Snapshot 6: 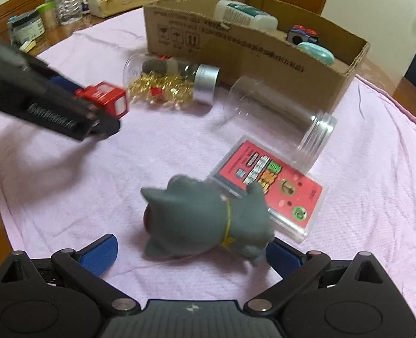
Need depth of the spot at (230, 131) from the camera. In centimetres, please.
The camera is separated from the spot at (230, 131) by 21.1 centimetres.
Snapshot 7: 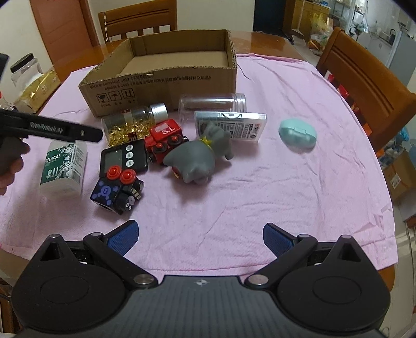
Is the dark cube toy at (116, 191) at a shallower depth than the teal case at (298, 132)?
yes
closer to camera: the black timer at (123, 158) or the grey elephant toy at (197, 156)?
Between the grey elephant toy at (197, 156) and the black timer at (123, 158), the nearer to the camera turns out to be the grey elephant toy.
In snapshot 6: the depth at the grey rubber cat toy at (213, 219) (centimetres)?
Looking through the camera, the grey rubber cat toy at (213, 219) is about 11.1 centimetres away.
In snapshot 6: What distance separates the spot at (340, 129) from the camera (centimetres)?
The estimated depth of the spot at (340, 129) from the camera is 23.0 centimetres.
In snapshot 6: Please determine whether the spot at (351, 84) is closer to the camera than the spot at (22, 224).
no
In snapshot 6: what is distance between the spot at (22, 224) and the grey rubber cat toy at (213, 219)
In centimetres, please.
A string stretched from the spot at (22, 224) to the grey rubber cat toy at (213, 219) would measure 15.8 centimetres.
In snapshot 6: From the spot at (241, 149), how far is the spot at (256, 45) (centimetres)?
The distance separating the spot at (241, 149) and the spot at (256, 45) is roughly 9.9 centimetres.
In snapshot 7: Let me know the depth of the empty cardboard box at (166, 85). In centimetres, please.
The camera is separated from the empty cardboard box at (166, 85) by 25.2 centimetres.
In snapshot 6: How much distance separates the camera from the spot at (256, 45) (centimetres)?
The spot at (256, 45) lies at roughly 18.6 centimetres from the camera.
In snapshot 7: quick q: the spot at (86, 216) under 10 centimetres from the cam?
no
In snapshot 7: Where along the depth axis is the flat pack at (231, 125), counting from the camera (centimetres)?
The camera is separated from the flat pack at (231, 125) by 22.6 centimetres.
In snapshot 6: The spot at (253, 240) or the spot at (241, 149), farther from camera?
Comparing how far the spot at (253, 240) and the spot at (241, 149) are from the camera, the farther is the spot at (241, 149).
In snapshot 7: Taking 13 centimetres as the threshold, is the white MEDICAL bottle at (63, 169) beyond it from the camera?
yes
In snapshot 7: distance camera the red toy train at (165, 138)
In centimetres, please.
The red toy train at (165, 138) is at a depth of 23.4 centimetres.
